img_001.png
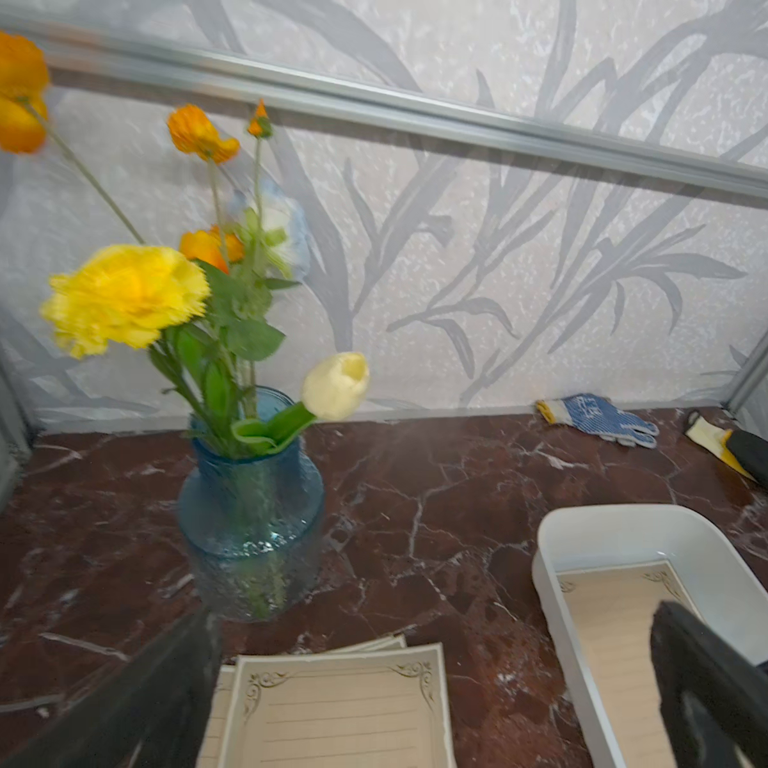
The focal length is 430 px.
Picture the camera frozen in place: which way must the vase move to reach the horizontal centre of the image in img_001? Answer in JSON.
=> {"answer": "right"}
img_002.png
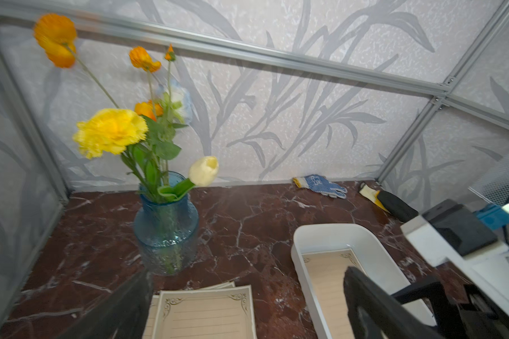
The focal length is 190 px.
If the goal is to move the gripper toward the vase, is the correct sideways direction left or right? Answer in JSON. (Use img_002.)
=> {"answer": "left"}
